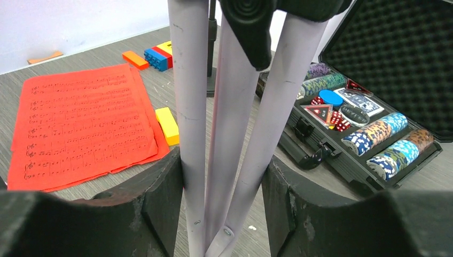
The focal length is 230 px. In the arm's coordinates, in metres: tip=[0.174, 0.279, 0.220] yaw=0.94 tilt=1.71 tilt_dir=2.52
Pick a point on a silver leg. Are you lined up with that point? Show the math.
Silver leg: at (302, 31)
Going straight down, the gripper lands: below the picture
Gap right in the picture: about 0.019 m
Gap up in the picture: about -0.019 m (as if seen from straight overhead; perspective puts the point's pixel above the landing spot)
Picture right, in the arm's axes = (cos(yaw), sin(yaw)) = (cos(0.94), sin(0.94)) = (0.590, 0.808)
Picture up, in the arm's axes = (-sin(yaw), cos(yaw)) = (-0.808, 0.590)
Move = gap right * picture right + gap up * picture up = 0.019 * (0.590, 0.808) + (-0.019) * (-0.808, 0.590) = (0.027, 0.004) m
Target = tip + move = (0.174, 0.279) + (0.027, 0.004) = (0.201, 0.283) m
Distance to move = sqrt(0.027^2 + 0.004^2) = 0.027 m
Lined up (within 0.02 m)? 0.027 >= 0.02, so no
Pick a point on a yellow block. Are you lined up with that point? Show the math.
Yellow block: at (164, 116)
Going straight down, the gripper lands: below the picture
Gap right in the picture: about -0.096 m
Gap up in the picture: about 0.232 m
Picture right, in the arm's axes = (cos(yaw), sin(yaw)) = (cos(0.94), sin(0.94)) = (0.590, 0.808)
Picture up, in the arm's axes = (-sin(yaw), cos(yaw)) = (-0.808, 0.590)
Move = gap right * picture right + gap up * picture up = -0.096 * (0.590, 0.808) + 0.232 * (-0.808, 0.590) = (-0.244, 0.059) m
Target = tip + move = (0.174, 0.279) + (-0.244, 0.059) = (-0.070, 0.338) m
Distance to move = sqrt((-0.244)^2 + 0.059^2) = 0.251 m
Lined up (within 0.02 m)? 0.251 >= 0.02, so no
